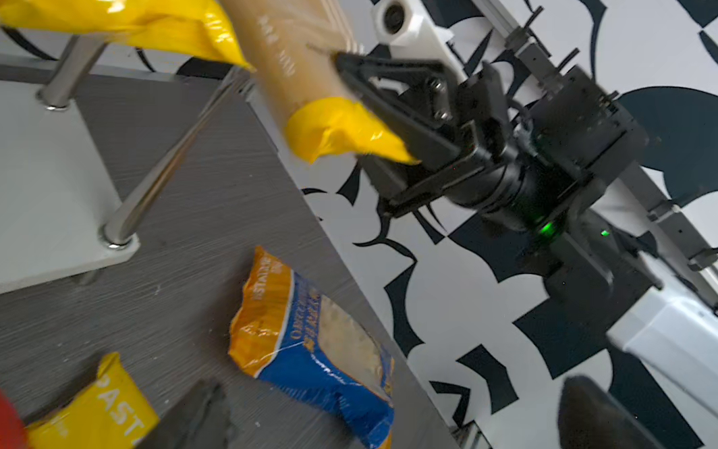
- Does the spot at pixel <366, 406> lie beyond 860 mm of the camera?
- No.
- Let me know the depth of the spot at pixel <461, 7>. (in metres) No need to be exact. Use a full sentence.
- The estimated depth of the spot at pixel <461, 7> from the camera is 0.71 m.
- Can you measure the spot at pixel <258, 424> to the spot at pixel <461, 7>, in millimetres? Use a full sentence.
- From the spot at pixel <258, 424> to the spot at pixel <461, 7> it is 632 mm.
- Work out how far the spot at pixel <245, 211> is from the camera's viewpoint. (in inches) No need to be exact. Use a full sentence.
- The distance from the camera to the spot at pixel <245, 211> is 28 in.
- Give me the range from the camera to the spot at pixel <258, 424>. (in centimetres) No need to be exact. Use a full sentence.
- From where the picture was taken, the spot at pixel <258, 424> is about 54 cm away.
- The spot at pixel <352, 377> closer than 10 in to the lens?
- No.
